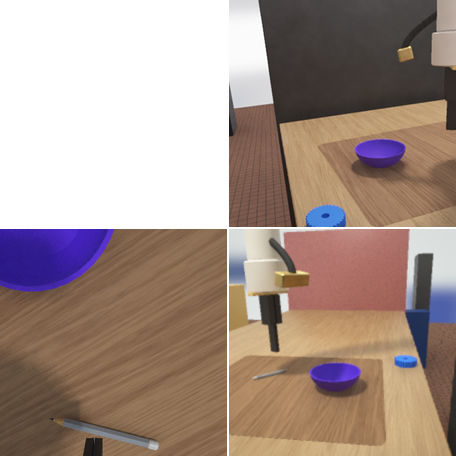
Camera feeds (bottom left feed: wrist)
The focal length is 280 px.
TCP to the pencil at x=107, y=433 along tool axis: 0.052m
